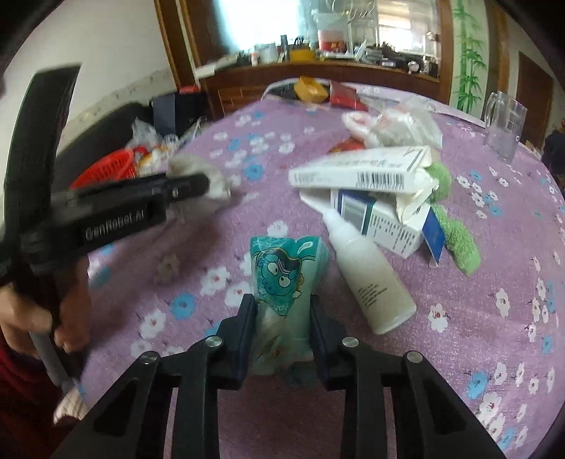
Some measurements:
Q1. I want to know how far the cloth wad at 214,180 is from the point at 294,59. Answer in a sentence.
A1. I'd say 33.2 in.

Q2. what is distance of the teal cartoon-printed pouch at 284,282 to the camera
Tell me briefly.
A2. About 4.5 in.

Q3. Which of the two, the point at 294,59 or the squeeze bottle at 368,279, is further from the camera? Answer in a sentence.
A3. The point at 294,59 is deeper.

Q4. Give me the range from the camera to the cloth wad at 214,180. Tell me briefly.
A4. Roughly 6.7 in.

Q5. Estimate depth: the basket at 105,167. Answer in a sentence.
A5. It's roughly 13.1 in from the lens.

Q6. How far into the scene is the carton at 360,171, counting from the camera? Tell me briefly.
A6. About 5.0 in from the camera.

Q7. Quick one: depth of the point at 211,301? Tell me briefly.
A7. About 5.9 in.

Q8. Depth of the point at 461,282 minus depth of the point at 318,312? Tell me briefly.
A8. Approximately 1.0 in.

